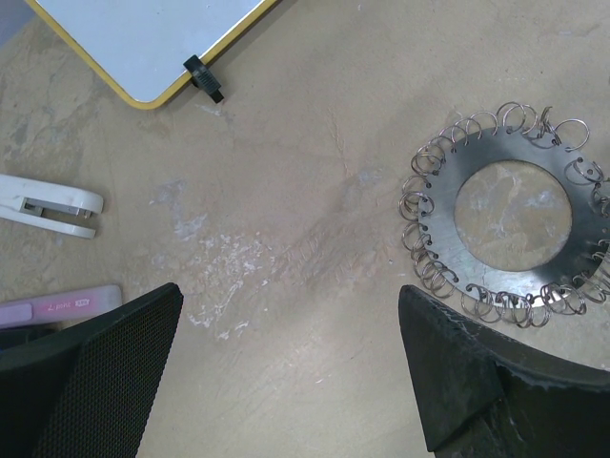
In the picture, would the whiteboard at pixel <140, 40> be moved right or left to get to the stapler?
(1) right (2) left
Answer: (2) left
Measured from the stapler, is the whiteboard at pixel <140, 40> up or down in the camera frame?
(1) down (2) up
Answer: (2) up
